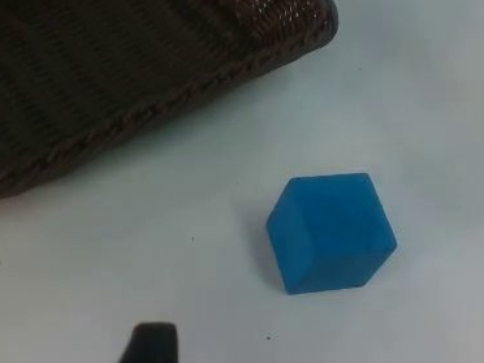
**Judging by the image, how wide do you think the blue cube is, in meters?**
Approximately 0.072 meters.

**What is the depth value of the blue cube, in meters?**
Approximately 0.428 meters.

